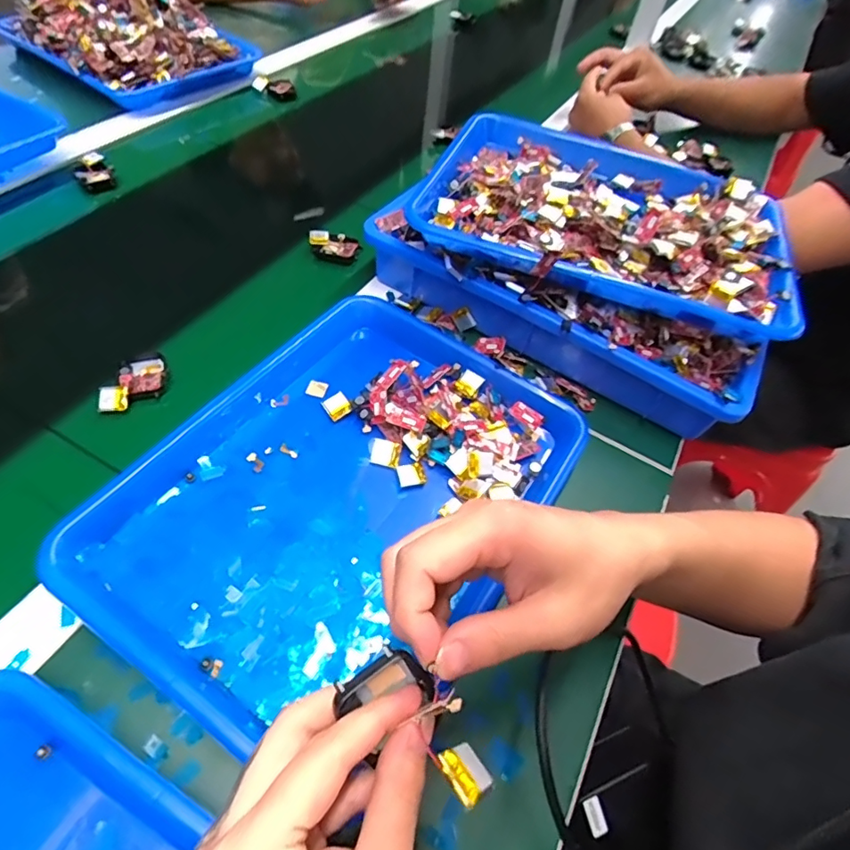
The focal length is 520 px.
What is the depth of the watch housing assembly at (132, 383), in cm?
42.5
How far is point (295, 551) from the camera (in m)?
0.360
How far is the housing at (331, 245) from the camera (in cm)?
56.9
